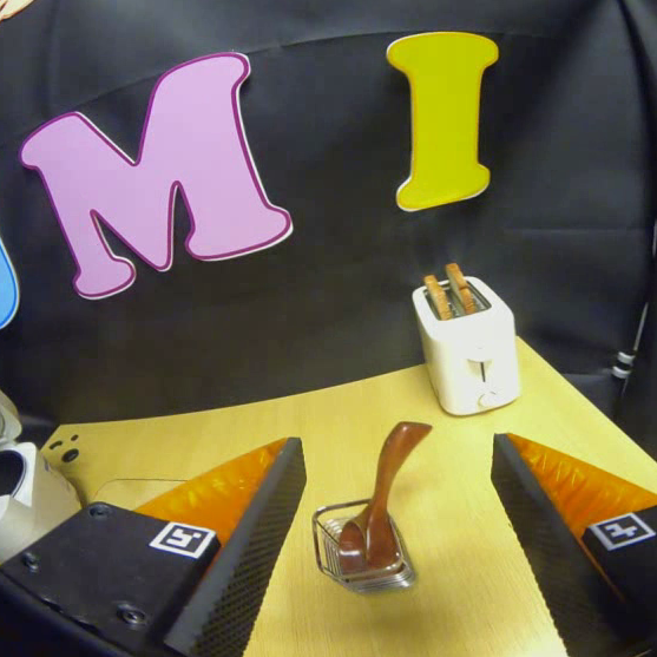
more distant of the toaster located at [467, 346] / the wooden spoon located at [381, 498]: toaster
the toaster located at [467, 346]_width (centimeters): 12.8
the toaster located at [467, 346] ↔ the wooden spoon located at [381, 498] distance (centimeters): 25.2
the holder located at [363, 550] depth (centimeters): 26.7
